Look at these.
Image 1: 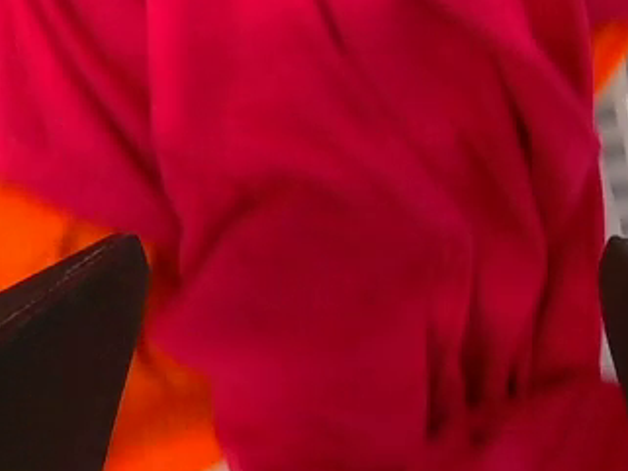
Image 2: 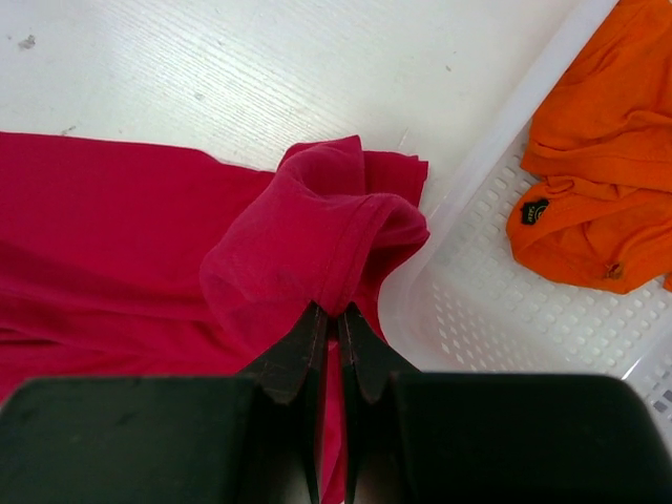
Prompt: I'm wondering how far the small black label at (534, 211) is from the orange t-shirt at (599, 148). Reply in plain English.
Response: Close to 5.1 centimeters.

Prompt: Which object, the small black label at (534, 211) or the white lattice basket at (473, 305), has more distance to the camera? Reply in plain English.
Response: the white lattice basket

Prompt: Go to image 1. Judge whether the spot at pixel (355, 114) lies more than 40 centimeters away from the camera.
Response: no

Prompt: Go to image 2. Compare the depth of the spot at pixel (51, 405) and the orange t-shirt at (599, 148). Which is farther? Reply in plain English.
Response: the orange t-shirt at (599, 148)

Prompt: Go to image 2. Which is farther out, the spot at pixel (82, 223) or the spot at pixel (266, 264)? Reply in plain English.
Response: It would be the spot at pixel (82, 223).

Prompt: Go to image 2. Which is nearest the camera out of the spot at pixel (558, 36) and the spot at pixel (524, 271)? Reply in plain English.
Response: The spot at pixel (558, 36), it seems.

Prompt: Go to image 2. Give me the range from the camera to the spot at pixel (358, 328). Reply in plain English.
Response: Roughly 11.0 centimeters.

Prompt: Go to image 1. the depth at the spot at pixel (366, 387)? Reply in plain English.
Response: Estimated at 18.6 centimeters.

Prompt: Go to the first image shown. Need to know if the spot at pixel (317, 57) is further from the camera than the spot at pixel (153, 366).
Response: no

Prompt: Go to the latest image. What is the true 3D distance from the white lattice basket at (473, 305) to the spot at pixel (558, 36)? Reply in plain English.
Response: Around 18.7 centimeters, point to point.

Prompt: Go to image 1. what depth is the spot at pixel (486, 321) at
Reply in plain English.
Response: It's about 19.0 centimeters away.

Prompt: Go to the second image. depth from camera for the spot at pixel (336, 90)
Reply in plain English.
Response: Roughly 28.2 centimeters from the viewpoint.

